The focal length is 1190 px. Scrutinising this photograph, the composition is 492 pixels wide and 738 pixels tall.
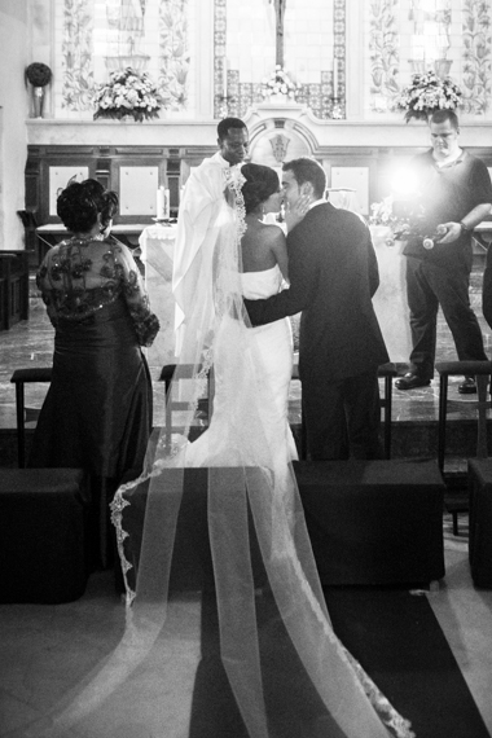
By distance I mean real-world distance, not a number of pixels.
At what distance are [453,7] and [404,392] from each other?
7.82 metres

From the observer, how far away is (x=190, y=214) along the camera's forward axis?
7061 millimetres

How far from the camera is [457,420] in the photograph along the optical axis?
253 inches

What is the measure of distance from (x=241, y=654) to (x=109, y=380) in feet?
4.81

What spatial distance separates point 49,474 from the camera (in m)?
4.75

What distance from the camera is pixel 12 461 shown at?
635cm

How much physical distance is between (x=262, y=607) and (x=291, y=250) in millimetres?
1497

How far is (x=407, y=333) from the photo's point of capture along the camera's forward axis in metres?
7.83

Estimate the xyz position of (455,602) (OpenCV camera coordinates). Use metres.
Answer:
(0.82, 0.91, 4.63)

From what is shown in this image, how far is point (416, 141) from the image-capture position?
1352cm

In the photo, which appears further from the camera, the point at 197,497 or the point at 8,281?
the point at 8,281

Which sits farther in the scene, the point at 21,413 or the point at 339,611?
the point at 21,413

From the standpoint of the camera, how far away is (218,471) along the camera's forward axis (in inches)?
172

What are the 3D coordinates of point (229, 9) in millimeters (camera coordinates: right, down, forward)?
(-186, -4135, 13578)

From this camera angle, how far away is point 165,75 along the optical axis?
13594 millimetres

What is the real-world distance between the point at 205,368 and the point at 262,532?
703mm

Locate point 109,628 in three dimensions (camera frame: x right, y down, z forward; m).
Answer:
(-0.50, 0.96, 4.39)

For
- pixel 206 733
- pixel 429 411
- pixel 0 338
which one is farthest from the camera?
pixel 0 338

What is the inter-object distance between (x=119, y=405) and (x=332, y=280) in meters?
1.04

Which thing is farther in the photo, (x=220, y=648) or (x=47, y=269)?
(x=47, y=269)

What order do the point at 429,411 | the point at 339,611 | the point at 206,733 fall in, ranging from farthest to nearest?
the point at 429,411 > the point at 339,611 > the point at 206,733

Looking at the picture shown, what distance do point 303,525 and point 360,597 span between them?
441mm

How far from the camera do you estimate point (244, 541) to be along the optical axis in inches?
167
